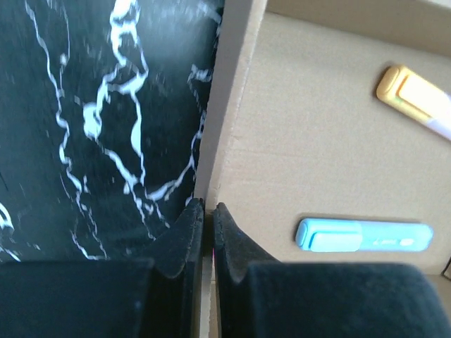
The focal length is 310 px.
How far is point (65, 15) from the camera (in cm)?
16.8
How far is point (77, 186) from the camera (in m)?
0.203
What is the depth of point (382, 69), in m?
0.199
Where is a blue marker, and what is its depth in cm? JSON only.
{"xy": [327, 235], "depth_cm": 23.6}
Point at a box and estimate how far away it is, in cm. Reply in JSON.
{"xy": [312, 151], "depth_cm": 21.5}
